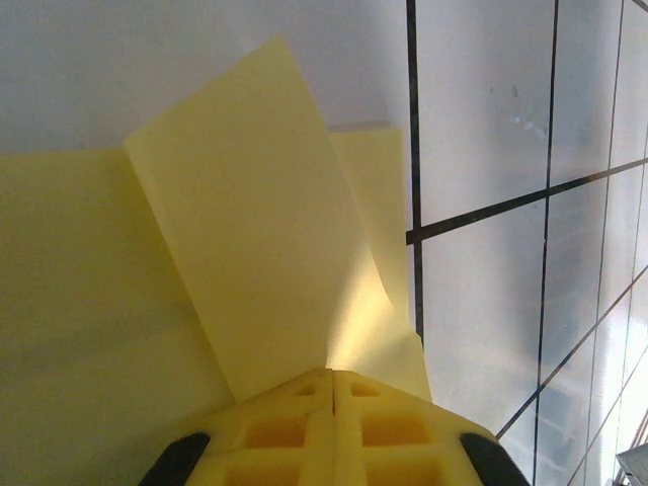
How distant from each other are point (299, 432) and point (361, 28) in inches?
3.40

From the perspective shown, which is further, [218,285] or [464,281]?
[464,281]

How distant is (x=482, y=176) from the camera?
136 millimetres

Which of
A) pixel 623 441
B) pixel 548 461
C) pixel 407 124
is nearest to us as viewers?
pixel 407 124

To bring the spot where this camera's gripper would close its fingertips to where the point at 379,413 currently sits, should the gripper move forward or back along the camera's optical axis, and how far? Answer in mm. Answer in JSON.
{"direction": "back", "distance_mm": 22}

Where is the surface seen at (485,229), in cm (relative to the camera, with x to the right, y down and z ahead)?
(5.8, -0.6, 14.2)

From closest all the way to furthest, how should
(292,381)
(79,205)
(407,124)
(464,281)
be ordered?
1. (79,205)
2. (292,381)
3. (407,124)
4. (464,281)

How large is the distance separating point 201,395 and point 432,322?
0.253 ft

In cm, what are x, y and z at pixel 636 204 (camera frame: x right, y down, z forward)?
(24.2, -3.2, 30.5)

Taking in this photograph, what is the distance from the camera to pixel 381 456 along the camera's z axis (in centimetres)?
5.9

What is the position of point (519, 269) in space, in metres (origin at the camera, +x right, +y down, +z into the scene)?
(0.083, 0.010, 0.168)

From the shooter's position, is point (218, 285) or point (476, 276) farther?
point (476, 276)

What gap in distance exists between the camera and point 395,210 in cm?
10.6

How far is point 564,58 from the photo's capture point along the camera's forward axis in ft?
0.571

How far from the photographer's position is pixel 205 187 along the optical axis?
0.220ft

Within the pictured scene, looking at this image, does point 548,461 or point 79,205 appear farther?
point 548,461

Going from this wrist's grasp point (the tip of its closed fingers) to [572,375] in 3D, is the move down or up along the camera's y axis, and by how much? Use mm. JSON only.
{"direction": "down", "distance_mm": 44}

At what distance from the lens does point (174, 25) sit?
0.063 m

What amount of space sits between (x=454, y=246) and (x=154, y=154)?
0.097m

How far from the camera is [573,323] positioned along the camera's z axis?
0.230m

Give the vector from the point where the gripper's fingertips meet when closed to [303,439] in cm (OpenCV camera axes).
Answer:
(-0.5, 0.1, -2.2)

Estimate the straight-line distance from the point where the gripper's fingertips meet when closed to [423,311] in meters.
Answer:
0.043

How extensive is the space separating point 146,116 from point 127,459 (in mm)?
56

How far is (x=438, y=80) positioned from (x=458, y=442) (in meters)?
0.094

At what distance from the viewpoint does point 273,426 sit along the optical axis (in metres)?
0.072

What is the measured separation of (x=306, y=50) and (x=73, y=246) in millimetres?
57

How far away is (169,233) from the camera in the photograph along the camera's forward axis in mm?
65
